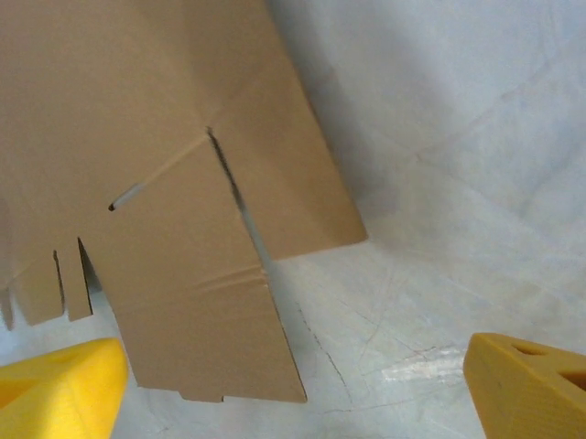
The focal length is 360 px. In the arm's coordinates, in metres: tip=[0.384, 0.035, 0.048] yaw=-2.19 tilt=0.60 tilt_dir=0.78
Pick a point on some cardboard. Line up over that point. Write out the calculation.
Cardboard: pixel (121, 91)
Spot straight below the gripper: (353, 294)
Offset right in the image ≈ -0.110 m
Offset up in the image ≈ 0.065 m
Image right, in the arm's axes = (cos(yaw), sin(yaw)) = (cos(-2.19), sin(-2.19)) = (-0.580, -0.814)
Image up, in the arm's axes = (-sin(yaw), cos(yaw)) = (0.814, -0.580)
Move = offset right × image right + offset up × image up = -0.110 × (-0.580, -0.814) + 0.065 × (0.814, -0.580) = (0.117, 0.052) m
Goal = tip + move = (0.384, 0.035) + (0.117, 0.052) = (0.501, 0.087) m
Distance to move = √(0.117² + 0.052²) = 0.128 m
Lined up before moving (within 0.02 m)? 0.128 ≥ 0.02, so no
